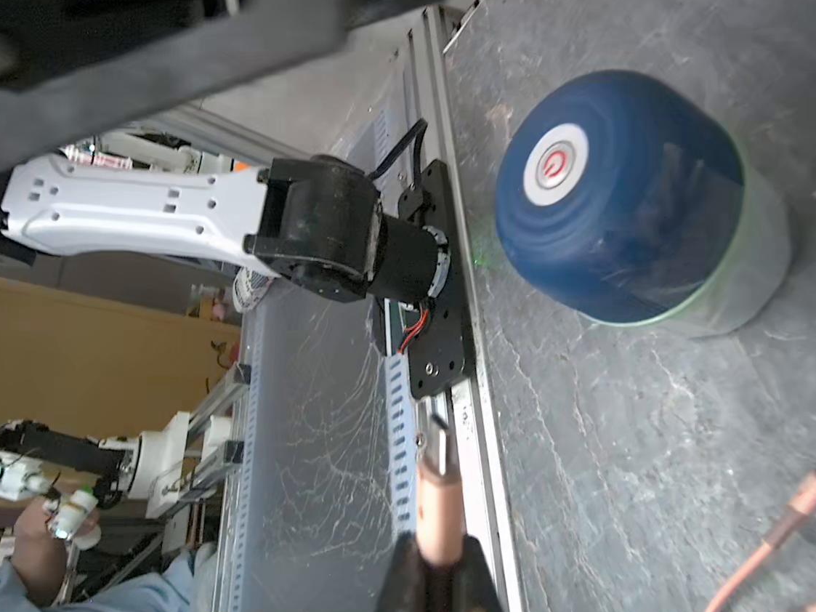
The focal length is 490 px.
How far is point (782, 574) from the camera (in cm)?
19.0
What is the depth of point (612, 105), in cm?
16.9
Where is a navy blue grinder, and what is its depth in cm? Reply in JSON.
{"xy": [612, 204], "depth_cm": 16.1}
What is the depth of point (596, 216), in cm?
16.4
